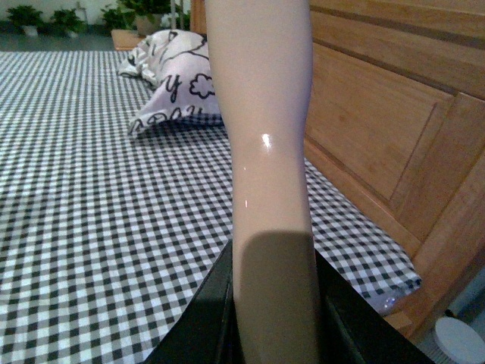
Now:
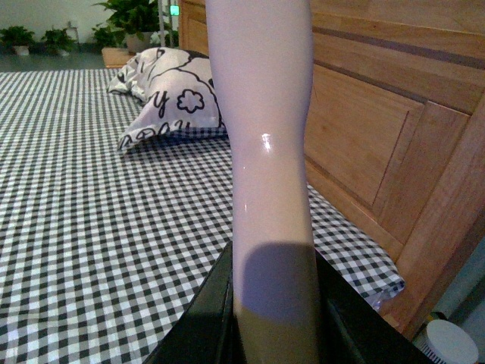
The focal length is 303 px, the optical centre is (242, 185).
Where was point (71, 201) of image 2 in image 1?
[81, 185]
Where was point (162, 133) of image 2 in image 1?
[174, 118]
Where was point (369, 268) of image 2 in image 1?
[385, 265]
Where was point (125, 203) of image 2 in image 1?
[135, 189]
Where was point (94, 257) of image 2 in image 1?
[104, 243]
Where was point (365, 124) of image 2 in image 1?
[387, 115]
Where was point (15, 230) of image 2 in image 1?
[25, 213]
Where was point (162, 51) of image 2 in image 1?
[175, 34]
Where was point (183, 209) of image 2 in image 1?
[194, 197]
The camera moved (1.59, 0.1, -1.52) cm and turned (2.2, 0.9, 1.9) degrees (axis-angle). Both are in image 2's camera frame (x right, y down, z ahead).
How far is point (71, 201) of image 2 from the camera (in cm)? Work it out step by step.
In image 1: (81, 185)
Lens distortion: small
Without the rotation = (81, 185) rotated by (-2.2, -0.9, -1.9) degrees = (75, 202)
Parallax in x = 75 - 71 = 4 px, too small to triangulate
Depth ≈ 56.5 cm
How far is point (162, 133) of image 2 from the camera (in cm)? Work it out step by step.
In image 1: (174, 118)
Lens distortion: small
Without the rotation = (174, 118) rotated by (-2.2, -0.9, -1.9) degrees = (168, 132)
Parallax in x = 168 - 162 = 6 px, too small to triangulate
Depth ≈ 72.6 cm
